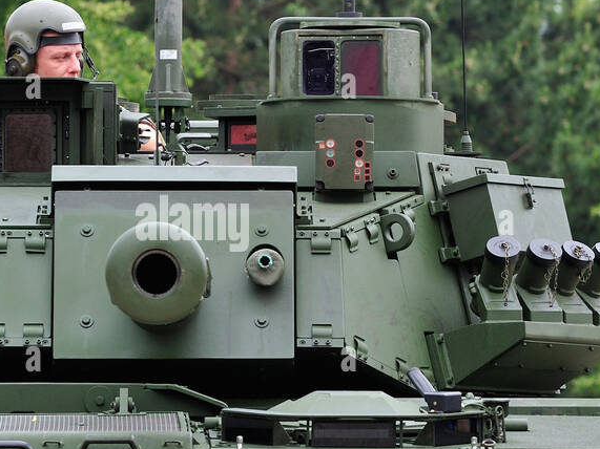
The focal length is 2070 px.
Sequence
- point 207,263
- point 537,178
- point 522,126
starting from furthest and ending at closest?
1. point 522,126
2. point 537,178
3. point 207,263

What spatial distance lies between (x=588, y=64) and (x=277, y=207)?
25.9 metres

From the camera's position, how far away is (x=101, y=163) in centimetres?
1235

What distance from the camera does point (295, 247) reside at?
11413mm

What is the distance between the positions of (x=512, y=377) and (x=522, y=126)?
2502 cm

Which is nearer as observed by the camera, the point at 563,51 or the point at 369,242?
the point at 369,242

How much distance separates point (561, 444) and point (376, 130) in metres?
3.82

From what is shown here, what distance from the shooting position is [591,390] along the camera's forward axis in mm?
29676

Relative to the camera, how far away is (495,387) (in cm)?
1207

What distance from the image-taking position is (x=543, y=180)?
12.9 meters

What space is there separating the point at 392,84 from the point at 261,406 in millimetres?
2981

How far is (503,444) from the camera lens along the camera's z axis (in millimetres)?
9430

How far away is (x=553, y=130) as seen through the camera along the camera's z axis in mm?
36389

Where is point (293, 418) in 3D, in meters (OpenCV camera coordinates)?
(-0.03, 0.89, 9.45)

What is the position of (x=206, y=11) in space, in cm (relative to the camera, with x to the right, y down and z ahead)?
(-171, -391, 3791)

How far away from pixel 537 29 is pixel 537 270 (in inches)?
1024

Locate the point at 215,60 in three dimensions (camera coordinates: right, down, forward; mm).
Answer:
(-1523, -2977, 37552)

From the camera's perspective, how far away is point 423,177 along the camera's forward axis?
40.5 ft

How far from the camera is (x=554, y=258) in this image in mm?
11753

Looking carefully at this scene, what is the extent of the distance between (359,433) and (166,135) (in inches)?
250

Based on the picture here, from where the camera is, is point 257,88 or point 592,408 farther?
point 257,88

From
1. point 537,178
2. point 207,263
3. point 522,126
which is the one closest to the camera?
point 207,263
